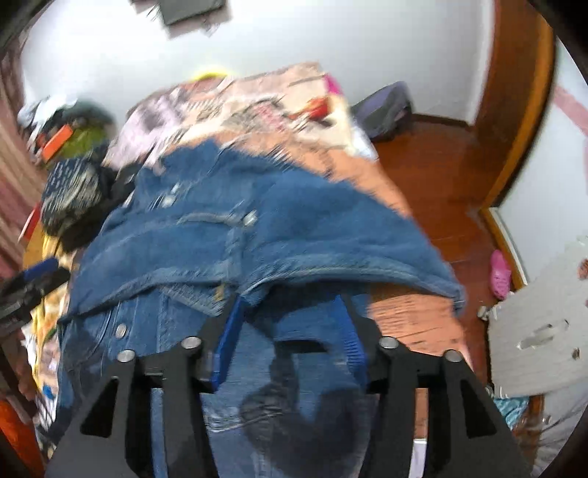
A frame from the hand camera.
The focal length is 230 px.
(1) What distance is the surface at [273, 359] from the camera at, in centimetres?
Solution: ~15.6 cm
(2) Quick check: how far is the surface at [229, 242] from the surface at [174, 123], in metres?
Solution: ~0.599 m
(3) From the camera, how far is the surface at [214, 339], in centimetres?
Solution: ~7.7 cm
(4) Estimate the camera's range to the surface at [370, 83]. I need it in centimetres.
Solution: ~122.1 cm
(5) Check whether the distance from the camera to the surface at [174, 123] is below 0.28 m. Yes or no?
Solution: no
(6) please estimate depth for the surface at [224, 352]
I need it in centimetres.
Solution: ~7.5 cm
